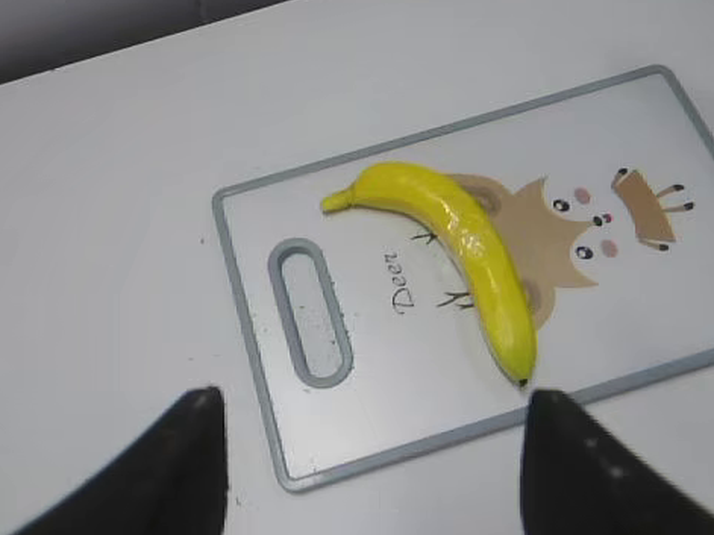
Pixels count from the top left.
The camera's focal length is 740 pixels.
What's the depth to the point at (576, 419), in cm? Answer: 10.6
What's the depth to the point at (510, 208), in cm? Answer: 53.6
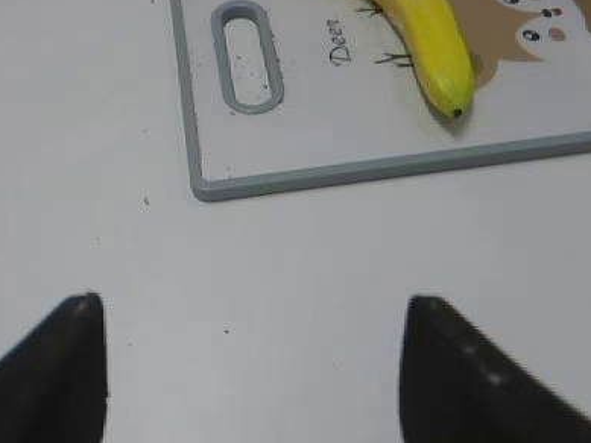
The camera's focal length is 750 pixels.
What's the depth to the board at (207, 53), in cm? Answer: 50.4
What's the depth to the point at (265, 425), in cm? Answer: 37.1
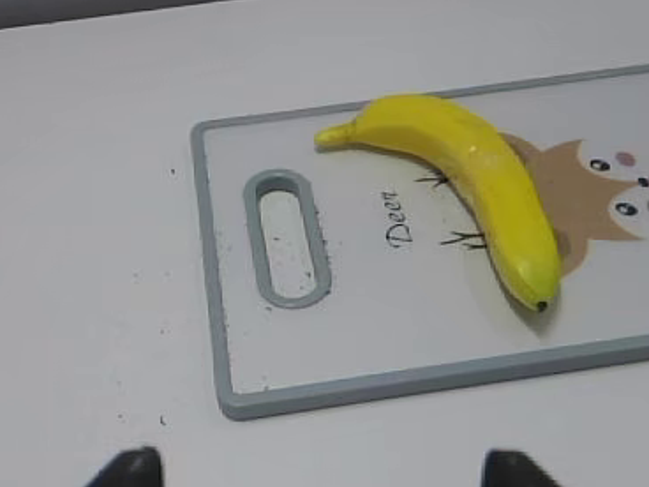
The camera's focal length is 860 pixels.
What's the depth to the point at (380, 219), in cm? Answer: 49.8
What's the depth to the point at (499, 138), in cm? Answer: 49.5
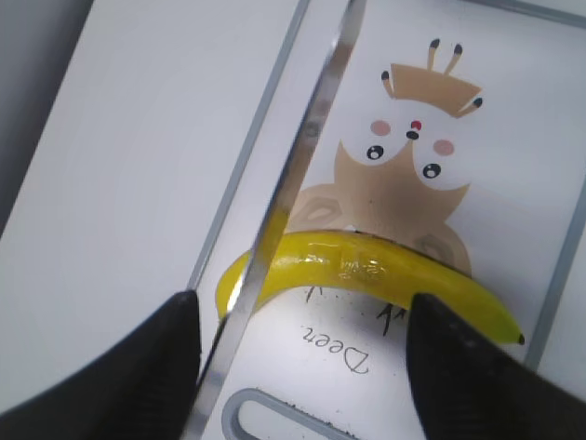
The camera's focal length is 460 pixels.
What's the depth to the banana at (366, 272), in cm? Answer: 27.4
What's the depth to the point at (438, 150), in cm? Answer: 30.5
